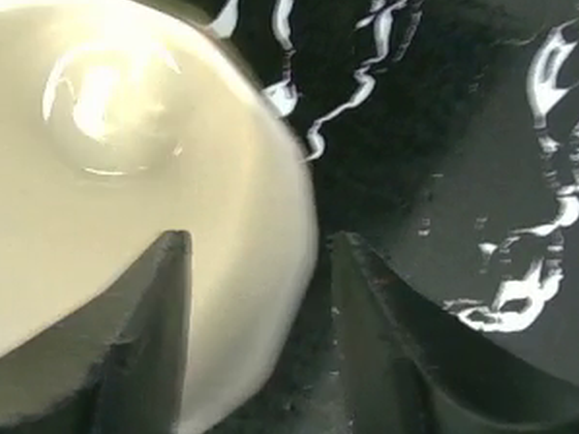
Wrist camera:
- What distance is the point at (88,388) from the camera at?
A. 5 centimeters B. 2 centimeters C. 3 centimeters D. 8 centimeters
- D.
- Is the gap between the camera and the point at (99,61) smaller than 40 centimeters?
A. No B. Yes
- B.
- What's the depth of the point at (454,55) in this frame?
A. 23 centimeters B. 46 centimeters C. 12 centimeters
- A.
- I'd like the distance from the camera to the point at (279,84).
A. 38 centimeters B. 23 centimeters
- B.
- the camera and the point at (299,310) less than 60 centimeters apart?
A. No B. Yes
- B.
- Tell me how far into the scene the point at (190,134) sits, measured from the camera.
A. 44 centimeters B. 93 centimeters C. 21 centimeters D. 10 centimeters
- C.
- What's the range from the camera to the point at (572,70)?
A. 16 centimeters B. 24 centimeters
- B.
